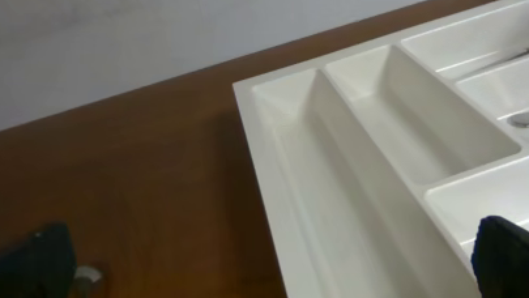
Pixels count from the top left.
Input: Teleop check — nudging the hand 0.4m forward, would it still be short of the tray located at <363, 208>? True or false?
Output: false
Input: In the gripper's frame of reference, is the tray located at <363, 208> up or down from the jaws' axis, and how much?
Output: 0.152m down
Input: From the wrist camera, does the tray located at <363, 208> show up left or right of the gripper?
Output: right
